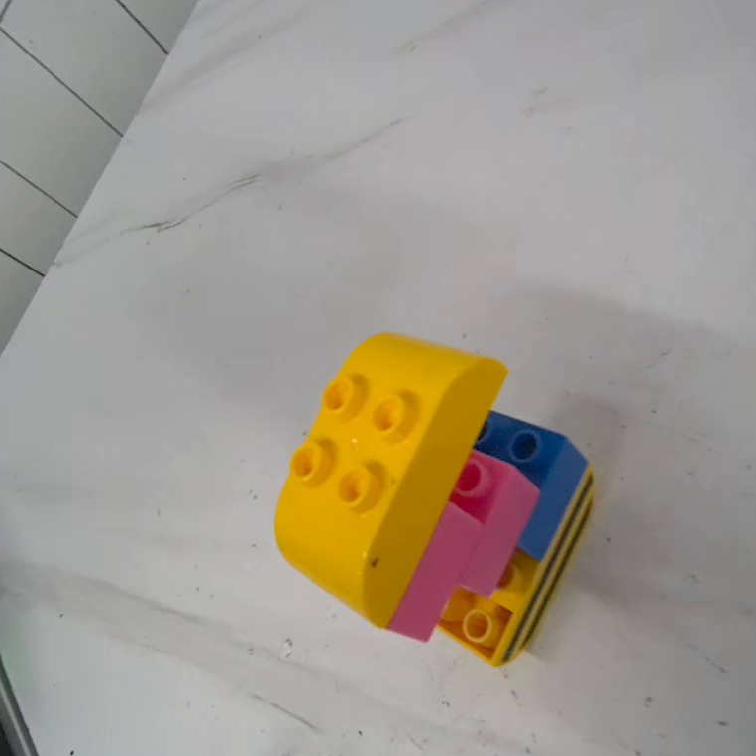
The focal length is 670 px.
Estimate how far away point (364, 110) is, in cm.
34.9
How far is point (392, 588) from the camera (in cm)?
15.1
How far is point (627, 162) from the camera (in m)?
0.241
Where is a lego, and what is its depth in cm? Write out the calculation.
Position in the image: (380, 460)
Edge pixels: (320, 585), (436, 345)
Span in the image = sqrt((436 - 320)^2 + (585 - 345)^2) = 267 px
Real span ≈ 5.9 cm
Distance from the camera = focal length * real span / span in the image = 670 * 5.9 / 267 = 14.8 cm
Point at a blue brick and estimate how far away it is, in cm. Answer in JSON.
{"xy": [532, 448], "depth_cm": 18.7}
